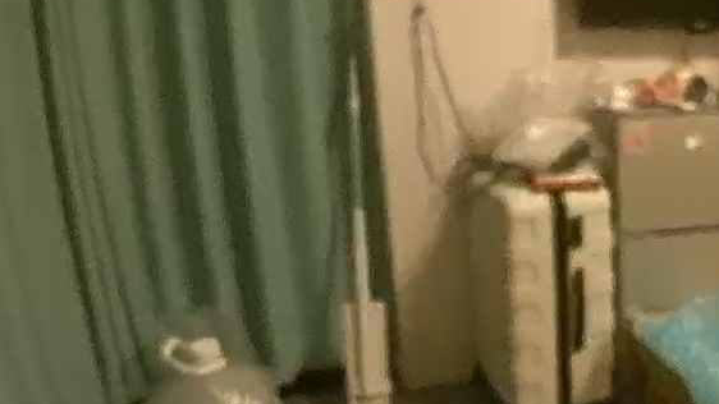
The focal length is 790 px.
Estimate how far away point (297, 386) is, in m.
2.341
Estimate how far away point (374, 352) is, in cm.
212.8
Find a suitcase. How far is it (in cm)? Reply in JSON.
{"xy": [536, 243], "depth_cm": 179.2}
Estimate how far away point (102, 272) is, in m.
2.011
